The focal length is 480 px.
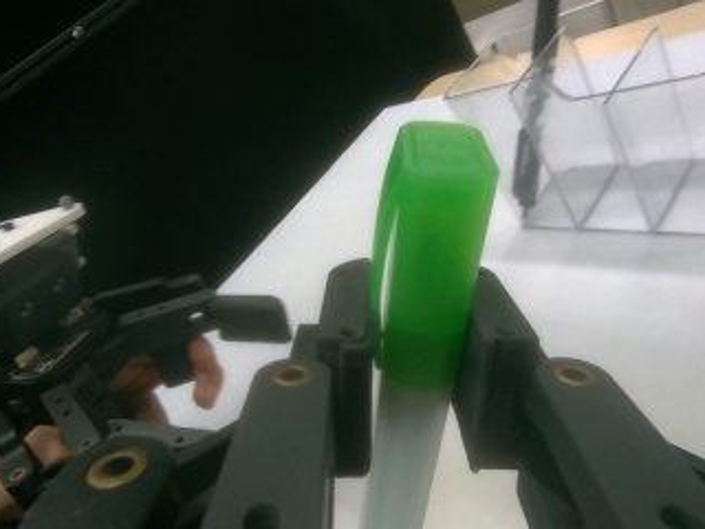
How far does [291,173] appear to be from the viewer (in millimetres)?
1387

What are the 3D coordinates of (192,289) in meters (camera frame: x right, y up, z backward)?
(-0.085, -0.014, -0.259)

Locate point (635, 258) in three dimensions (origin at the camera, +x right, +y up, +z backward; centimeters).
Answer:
(14.3, 0.3, -23.7)

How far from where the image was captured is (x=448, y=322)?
81 mm

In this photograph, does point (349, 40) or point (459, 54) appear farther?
point (459, 54)

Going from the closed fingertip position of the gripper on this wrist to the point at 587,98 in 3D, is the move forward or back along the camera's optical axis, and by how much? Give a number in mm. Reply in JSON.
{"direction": "forward", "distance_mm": 91}

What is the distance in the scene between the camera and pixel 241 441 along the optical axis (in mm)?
57

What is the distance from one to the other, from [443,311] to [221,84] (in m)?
1.34

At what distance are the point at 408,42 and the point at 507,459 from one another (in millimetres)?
1631

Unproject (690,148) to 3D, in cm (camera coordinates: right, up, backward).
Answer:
(14.0, 4.8, -19.2)

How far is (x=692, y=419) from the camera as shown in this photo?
0.17m

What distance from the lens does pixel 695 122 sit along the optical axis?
183 millimetres

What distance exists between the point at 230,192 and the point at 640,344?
1.20m

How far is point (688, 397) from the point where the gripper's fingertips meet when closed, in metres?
0.14

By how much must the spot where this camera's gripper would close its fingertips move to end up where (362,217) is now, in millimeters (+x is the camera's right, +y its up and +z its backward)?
(-2, 52, -346)

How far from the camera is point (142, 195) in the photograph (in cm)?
118.3

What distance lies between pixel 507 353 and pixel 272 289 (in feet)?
1.32

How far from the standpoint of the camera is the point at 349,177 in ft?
1.80

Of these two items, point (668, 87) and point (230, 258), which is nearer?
point (668, 87)

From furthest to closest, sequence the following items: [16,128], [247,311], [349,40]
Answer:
[349,40] > [16,128] > [247,311]

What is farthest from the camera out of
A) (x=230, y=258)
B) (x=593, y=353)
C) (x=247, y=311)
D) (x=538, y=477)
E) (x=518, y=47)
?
(x=230, y=258)

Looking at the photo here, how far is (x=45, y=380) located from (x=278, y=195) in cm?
119.5

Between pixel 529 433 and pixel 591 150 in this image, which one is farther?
pixel 591 150

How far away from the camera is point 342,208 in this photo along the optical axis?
1.644 feet

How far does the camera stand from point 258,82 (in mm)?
1321

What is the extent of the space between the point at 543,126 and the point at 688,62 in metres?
0.07

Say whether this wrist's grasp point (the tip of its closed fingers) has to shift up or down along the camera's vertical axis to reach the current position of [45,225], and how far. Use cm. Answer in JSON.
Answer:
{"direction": "up", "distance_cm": 2.4}
